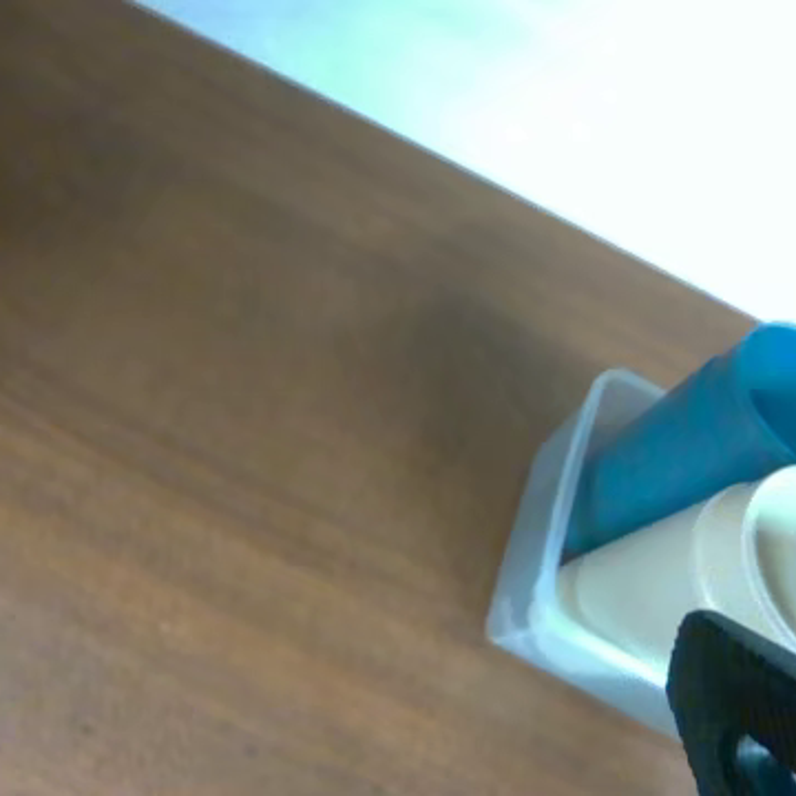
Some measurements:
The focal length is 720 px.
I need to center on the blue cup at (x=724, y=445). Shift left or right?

right

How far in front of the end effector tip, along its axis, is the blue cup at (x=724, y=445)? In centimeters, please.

24.2cm

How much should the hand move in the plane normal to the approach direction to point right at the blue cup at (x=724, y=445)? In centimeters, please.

19.6cm to the right and 10.7cm down

